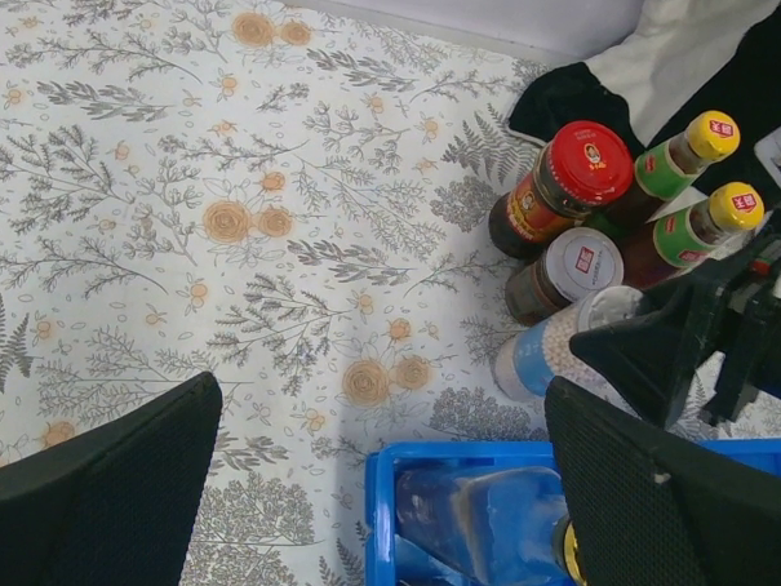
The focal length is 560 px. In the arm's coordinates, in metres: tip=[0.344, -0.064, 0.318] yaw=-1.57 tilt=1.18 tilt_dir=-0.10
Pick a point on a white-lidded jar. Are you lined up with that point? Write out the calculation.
White-lidded jar: at (577, 267)
Where the gripper would land if it went straight down: (302, 447)
Offset right in the picture ~ 0.197 m
Offset up in the picture ~ 0.131 m
Picture right, in the arm's axes = (cos(yaw), sin(yaw)) = (cos(-1.57), sin(-1.57)) = (0.001, -1.000)
Picture up, in the arm's axes = (-sin(yaw), cos(yaw)) = (1.000, 0.001)
Move = offset right * picture right + offset up * picture up = 0.197 * (0.001, -1.000) + 0.131 * (1.000, 0.001) = (0.131, -0.197) m
Target = tip + move = (0.344, -0.064) + (0.131, -0.197) = (0.475, -0.261) m
Length of the move = sqrt(0.131**2 + (-0.197)**2) = 0.237 m
Lined up (within 0.02 m)? 0.237 >= 0.02, so no
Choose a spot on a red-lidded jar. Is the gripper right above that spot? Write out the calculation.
Red-lidded jar: at (577, 178)
Where the gripper would land if it went straight down: (302, 447)
Offset right in the picture ~ 0.178 m
Offset up in the picture ~ 0.182 m
Picture right, in the arm's axes = (cos(yaw), sin(yaw)) = (cos(-1.57), sin(-1.57)) = (0.001, -1.000)
Picture up, in the arm's axes = (-sin(yaw), cos(yaw)) = (1.000, 0.001)
Move = offset right * picture right + offset up * picture up = 0.178 * (0.001, -1.000) + 0.182 * (1.000, 0.001) = (0.182, -0.178) m
Target = tip + move = (0.344, -0.064) + (0.182, -0.178) = (0.526, -0.242) m
Length of the move = sqrt(0.182**2 + (-0.178)**2) = 0.255 m
Lined up (within 0.02 m)? 0.255 >= 0.02, so no
